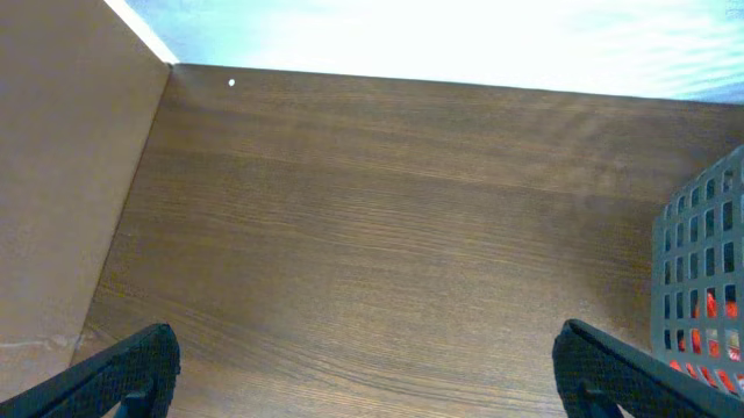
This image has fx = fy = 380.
How far is the basket at (703, 279) from the end effector fingertips? Round it. Tell me briefly. -> Looks like 39 cm.
